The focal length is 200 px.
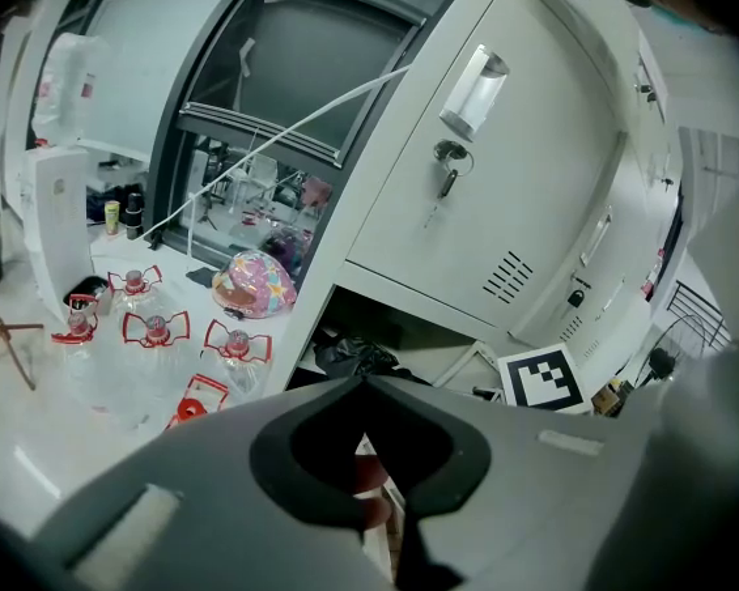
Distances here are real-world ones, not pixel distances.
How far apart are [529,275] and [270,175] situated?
11.875ft

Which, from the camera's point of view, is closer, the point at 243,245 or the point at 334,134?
the point at 334,134

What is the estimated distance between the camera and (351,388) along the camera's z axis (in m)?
0.093

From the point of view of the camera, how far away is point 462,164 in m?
0.153

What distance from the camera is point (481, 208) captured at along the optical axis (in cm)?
17.7

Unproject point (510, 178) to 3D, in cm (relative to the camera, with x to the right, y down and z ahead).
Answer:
(14.9, -12.0, 16.1)

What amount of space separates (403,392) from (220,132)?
1.038 metres

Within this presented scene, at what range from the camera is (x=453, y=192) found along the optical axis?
16.7 cm

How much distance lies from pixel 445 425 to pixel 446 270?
0.578 feet

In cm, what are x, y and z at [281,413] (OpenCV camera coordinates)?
(-3.4, 4.7, 6.7)

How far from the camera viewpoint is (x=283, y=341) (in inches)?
9.53

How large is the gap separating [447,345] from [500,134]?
328 millimetres

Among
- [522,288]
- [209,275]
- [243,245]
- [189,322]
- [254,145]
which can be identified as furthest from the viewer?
[243,245]

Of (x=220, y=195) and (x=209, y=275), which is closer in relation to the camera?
(x=209, y=275)

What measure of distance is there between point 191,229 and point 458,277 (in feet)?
2.468

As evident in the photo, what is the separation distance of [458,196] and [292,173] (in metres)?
3.311

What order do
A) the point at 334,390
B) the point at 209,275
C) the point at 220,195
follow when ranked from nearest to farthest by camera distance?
1. the point at 334,390
2. the point at 209,275
3. the point at 220,195

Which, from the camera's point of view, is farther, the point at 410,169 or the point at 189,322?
the point at 189,322

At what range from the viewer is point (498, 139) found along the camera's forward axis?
0.461 feet

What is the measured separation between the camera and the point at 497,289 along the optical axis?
23.3 cm

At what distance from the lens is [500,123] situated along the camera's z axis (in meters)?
0.132

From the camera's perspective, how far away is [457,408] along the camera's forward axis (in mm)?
74

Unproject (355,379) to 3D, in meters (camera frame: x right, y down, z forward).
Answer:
(-0.008, 0.046, 0.102)
